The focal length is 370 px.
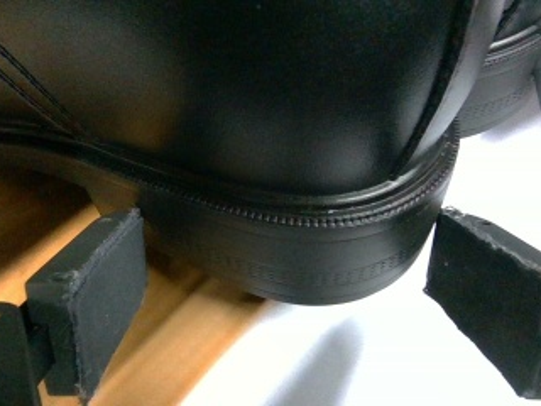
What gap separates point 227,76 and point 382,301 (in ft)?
0.327

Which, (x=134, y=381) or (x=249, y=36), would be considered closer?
(x=249, y=36)

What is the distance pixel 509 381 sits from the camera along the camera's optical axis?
0.234ft

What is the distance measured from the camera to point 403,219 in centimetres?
7.5

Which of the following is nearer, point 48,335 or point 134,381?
point 48,335

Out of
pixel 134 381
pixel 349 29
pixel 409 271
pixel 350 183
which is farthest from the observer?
pixel 409 271

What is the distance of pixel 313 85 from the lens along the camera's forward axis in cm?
6.2

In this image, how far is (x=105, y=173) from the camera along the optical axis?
0.278 feet

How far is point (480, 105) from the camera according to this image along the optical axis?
0.153 m

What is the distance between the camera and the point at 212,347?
113 millimetres

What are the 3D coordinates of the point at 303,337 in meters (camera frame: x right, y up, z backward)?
(0.011, -0.045, -0.123)

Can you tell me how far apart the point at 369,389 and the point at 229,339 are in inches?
1.85

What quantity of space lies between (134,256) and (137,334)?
0.043m

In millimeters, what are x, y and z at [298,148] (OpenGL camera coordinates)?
(5, 10, -64)

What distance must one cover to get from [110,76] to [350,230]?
54 millimetres

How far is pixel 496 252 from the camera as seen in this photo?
72 mm

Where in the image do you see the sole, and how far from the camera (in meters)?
(295, 271), 0.079 meters

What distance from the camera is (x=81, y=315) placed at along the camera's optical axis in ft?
0.205
